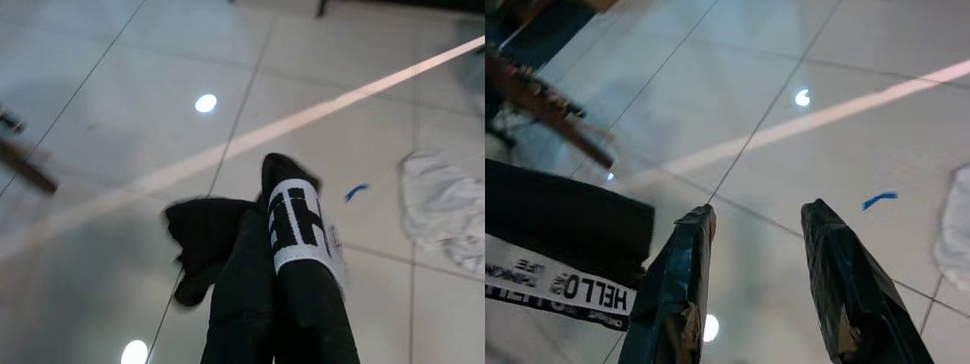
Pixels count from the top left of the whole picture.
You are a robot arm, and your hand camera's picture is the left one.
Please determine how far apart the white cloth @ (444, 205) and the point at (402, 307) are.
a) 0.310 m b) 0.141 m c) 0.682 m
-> a
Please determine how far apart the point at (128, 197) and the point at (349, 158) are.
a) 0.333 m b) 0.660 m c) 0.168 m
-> b
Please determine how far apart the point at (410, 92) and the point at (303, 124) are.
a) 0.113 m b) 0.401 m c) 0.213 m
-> b
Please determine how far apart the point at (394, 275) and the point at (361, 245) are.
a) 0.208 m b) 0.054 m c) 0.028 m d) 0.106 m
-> d
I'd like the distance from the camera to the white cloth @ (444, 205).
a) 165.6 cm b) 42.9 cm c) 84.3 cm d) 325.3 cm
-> c
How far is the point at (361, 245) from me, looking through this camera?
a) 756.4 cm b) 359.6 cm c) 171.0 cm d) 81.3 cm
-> d
